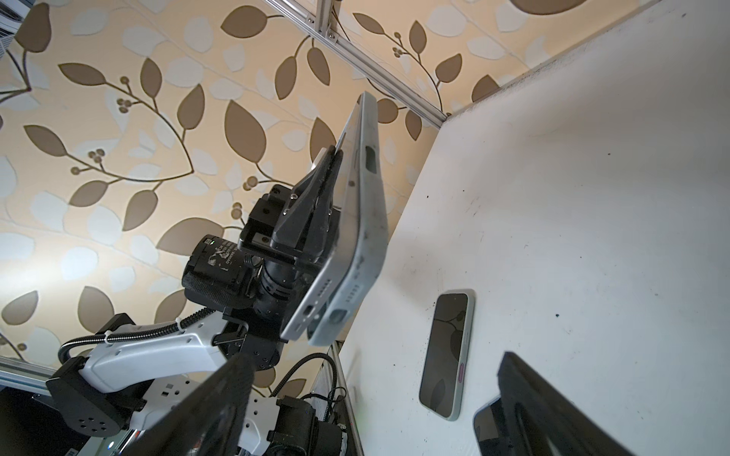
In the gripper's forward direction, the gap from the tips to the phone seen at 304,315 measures 13 mm.
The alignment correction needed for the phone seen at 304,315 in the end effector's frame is 26 mm left and 12 mm up.
